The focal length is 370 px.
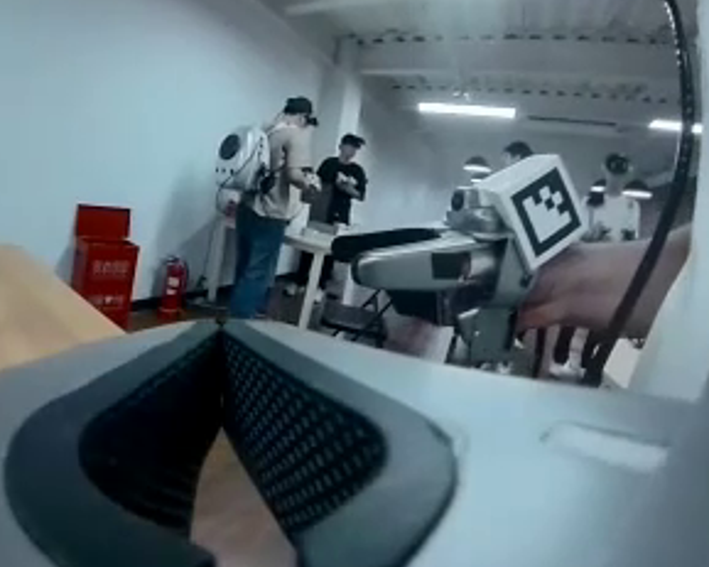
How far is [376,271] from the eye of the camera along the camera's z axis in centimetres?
27.7

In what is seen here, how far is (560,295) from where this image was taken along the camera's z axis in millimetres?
321

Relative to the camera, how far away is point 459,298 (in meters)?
0.33

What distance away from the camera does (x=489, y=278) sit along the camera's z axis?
302 millimetres

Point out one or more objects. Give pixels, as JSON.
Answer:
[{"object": "red crate", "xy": [101, 254]}]

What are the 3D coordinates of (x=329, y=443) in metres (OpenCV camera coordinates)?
(-0.004, 0.034, 0.083)

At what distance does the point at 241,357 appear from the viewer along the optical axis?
10.5 cm

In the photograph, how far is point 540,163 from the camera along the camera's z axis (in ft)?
0.97

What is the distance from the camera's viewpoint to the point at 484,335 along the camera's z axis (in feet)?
1.07

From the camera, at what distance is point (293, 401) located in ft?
0.30
